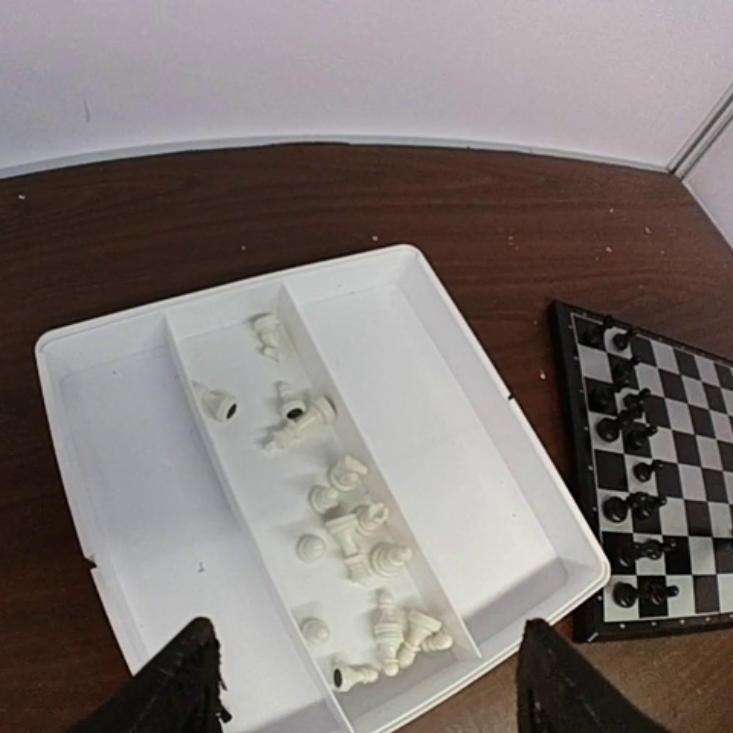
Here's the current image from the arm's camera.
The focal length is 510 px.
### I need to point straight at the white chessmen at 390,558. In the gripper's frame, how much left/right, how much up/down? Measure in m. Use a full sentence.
In the gripper's own frame, pointing the fingers straight at the white chessmen at 390,558 calls for a shift of 0.011 m to the right and 0.116 m down.

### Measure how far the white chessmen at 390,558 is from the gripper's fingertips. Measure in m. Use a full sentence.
The gap between the jaw tips and the white chessmen at 390,558 is about 0.188 m.

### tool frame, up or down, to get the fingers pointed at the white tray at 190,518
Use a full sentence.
In the gripper's frame, pointing straight at the white tray at 190,518 requires the gripper to move down.

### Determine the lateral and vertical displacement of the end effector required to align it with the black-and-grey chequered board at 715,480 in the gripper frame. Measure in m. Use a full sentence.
To line the gripper up with the black-and-grey chequered board at 715,480 in its own frame, it should move 0.305 m to the right and 0.147 m down.

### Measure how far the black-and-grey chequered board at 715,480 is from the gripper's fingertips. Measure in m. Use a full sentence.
The gap between the jaw tips and the black-and-grey chequered board at 715,480 is about 0.418 m.

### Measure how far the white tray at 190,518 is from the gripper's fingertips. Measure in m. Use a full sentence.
The gap between the jaw tips and the white tray at 190,518 is about 0.206 m.

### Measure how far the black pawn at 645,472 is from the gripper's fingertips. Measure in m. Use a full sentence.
The gap between the jaw tips and the black pawn at 645,472 is about 0.333 m.

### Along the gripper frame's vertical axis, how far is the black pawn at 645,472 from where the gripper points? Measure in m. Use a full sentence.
The TCP, moving up or down in the tool frame to center on the black pawn at 645,472, needs to go 0.121 m down.

